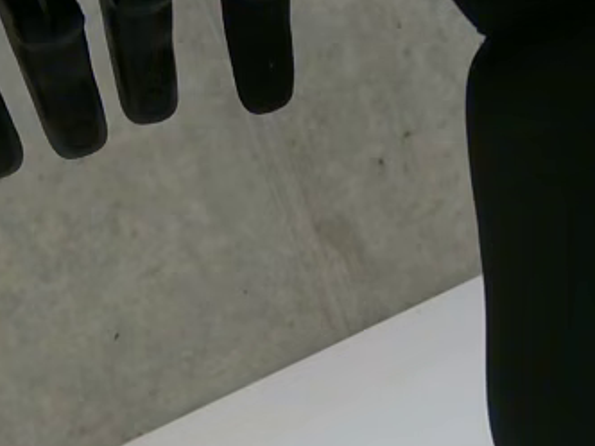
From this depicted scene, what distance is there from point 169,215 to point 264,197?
0.10m

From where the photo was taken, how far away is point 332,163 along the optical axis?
0.72 m

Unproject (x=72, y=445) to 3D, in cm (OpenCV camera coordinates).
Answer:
(-21.7, 21.3, 64.8)

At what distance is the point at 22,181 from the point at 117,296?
0.13 metres

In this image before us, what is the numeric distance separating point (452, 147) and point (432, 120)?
0.04 m

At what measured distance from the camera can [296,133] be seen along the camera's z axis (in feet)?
2.31

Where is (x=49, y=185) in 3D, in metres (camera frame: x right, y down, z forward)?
(-0.226, -0.034, 0.637)

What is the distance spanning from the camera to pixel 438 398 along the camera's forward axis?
0.52 m

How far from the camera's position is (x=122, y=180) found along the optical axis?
65.6cm

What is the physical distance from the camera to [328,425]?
0.54 m

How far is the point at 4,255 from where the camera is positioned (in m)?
0.63

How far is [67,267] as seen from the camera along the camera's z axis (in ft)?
2.11

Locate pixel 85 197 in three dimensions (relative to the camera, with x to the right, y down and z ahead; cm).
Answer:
(-19.6, -2.3, 64.6)

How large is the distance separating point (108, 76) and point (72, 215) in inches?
5.14

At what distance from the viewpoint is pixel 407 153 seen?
0.74 meters

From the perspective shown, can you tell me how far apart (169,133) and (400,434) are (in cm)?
35.1

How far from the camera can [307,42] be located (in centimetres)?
70.3

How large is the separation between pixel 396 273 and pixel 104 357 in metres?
0.31
